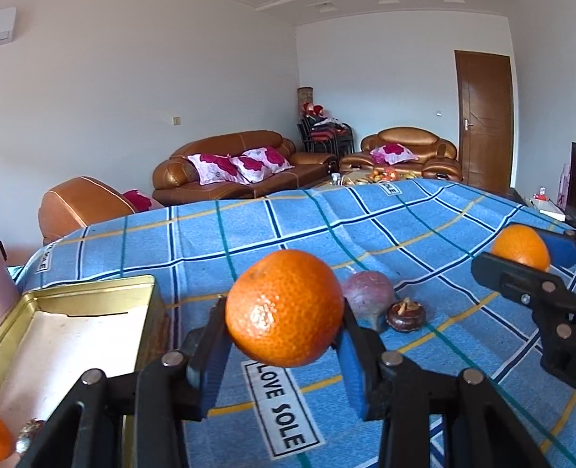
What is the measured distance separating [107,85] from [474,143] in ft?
15.11

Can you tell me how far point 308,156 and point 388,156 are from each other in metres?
1.03

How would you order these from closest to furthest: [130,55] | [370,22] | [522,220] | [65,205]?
[522,220] → [65,205] → [130,55] → [370,22]

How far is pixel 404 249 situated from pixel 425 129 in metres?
3.99

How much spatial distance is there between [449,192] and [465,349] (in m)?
0.36

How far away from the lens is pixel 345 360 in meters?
0.09

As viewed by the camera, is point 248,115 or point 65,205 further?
point 248,115

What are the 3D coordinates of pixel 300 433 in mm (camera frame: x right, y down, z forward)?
(9, 134, 154)

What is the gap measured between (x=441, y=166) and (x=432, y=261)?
124.02 inches

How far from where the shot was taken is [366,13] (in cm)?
325.8

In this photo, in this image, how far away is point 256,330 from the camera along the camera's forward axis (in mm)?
87

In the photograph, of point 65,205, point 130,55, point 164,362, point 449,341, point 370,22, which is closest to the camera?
point 164,362

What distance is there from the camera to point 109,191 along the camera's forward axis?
3.731 feet

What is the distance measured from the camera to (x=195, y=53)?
257.5 cm

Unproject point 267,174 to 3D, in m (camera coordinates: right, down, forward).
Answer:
(-0.206, -0.600, 2.767)

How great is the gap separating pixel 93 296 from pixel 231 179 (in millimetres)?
2261

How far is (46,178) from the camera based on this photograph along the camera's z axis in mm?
1621

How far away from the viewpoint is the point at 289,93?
4.05 metres

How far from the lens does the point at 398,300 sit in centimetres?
27.6

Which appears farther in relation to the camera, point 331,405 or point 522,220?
point 522,220

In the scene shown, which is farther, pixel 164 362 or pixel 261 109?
pixel 261 109

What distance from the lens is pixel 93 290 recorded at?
10.03 inches

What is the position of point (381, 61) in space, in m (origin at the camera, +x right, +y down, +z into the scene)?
(1.433, -2.607, 3.490)
